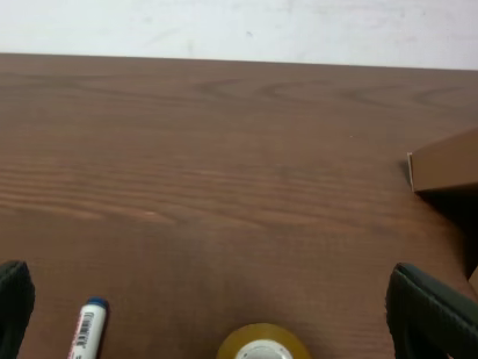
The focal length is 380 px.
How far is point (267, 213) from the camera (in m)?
0.323
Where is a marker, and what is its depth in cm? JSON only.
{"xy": [88, 334], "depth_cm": 22.0}
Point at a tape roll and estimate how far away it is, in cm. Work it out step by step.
Location: (263, 340)
Edges: (224, 340), (299, 340)
Size in the image = 299 − 224 = 75 px
Physical size ≈ 4.3 cm
Distance from the camera = focal length × physical size / size in the image = 380 × 4.3 / 75 = 21.8 cm
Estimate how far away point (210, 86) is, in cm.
51.7
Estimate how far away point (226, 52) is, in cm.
55.5
